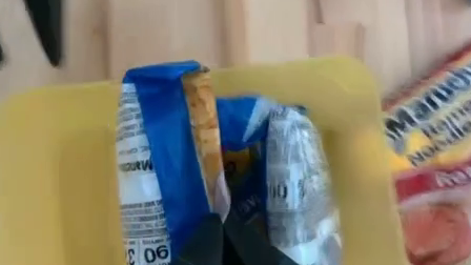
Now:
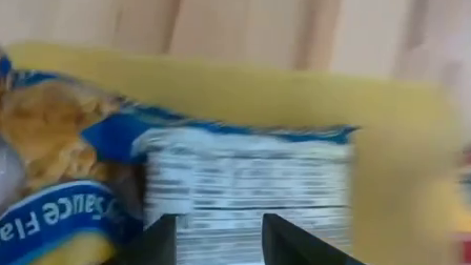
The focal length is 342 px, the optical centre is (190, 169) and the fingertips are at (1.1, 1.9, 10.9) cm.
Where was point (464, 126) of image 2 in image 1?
[378, 79]
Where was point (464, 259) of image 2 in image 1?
[408, 194]
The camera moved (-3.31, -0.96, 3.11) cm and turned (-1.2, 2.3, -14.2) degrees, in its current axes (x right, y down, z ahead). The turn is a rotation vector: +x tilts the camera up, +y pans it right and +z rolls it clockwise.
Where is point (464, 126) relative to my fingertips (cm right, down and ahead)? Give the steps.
Same point in image 1: (378, 79)
Lens distortion: small
Corrected for the turn = (378, 79) rotated by (1.2, -2.3, 14.2) degrees = (378, 120)
Parallax in x = 378 − 464 = -86 px
Pixels from centre = 378 − 190 = 188 px
Depth = (focal length × move right − pixels from centre × move ahead) ÷ parallax = (342 × (-3.31) − 188 × 3.11) ÷ (-86) = (-1132.02 − 584.68) ÷ (-86) = -1716.7 ÷ (-86) = 20.0 cm
Right of the camera ≈ 16.3 cm
Down from the camera ≈ -2.5 cm
From the fingertips = (right, down, depth) − fingertips = (16.3, -2.5, 20.0) − (1.1, 1.9, 10.9) = (15.2, -4.4, 9.1) cm
Would closing now pinch that exact spot? no
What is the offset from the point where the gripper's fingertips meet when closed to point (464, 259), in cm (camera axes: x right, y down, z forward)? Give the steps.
Same point in image 1: (408, 194)
Lens distortion: small
Corrected for the turn = (408, 194) rotated by (1.2, -2.3, 14.2) degrees = (377, 236)
Parallax in x = 377 − 464 = -87 px
Pixels from centre = 377 − 190 = 187 px
Depth = (focal length × move right − pixels from centre × move ahead) ÷ parallax = (342 × (-3.31) − 187 × 3.11) ÷ (-87) = (-1132.02 − 581.57) ÷ (-87) = -1713.59 ÷ (-87) = 19.7 cm
Right of the camera ≈ 16.0 cm
Down from the camera ≈ 5.3 cm
From the fingertips = (right, down, depth) − fingertips = (16.0, 5.3, 19.7) − (1.1, 1.9, 10.9) = (14.9, 3.4, 8.8) cm
Would closing now pinch that exact spot? no
